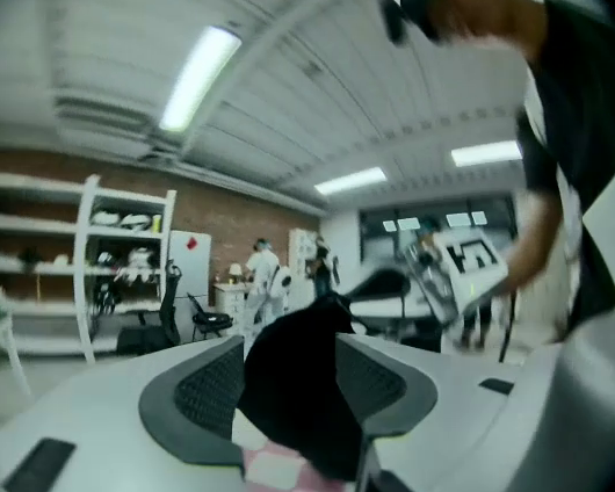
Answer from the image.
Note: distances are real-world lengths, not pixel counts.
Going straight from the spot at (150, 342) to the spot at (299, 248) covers 131 inches.
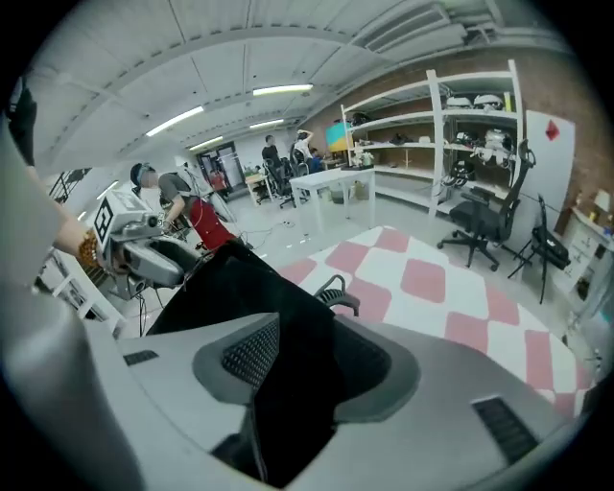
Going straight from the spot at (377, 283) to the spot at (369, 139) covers 146 inches.
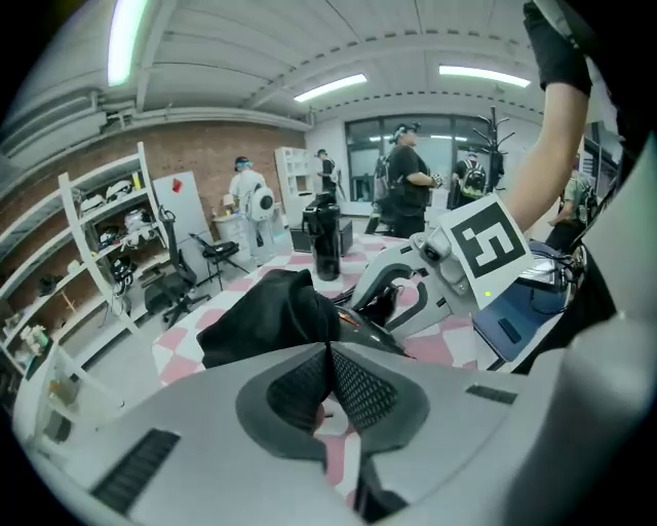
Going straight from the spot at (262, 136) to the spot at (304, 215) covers 147 inches.
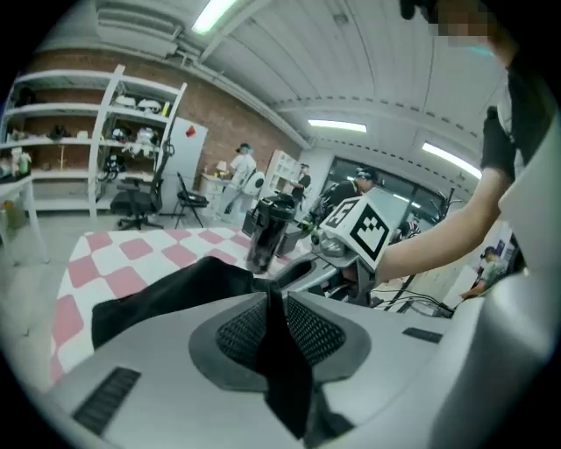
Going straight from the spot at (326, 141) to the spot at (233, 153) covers 115 inches.
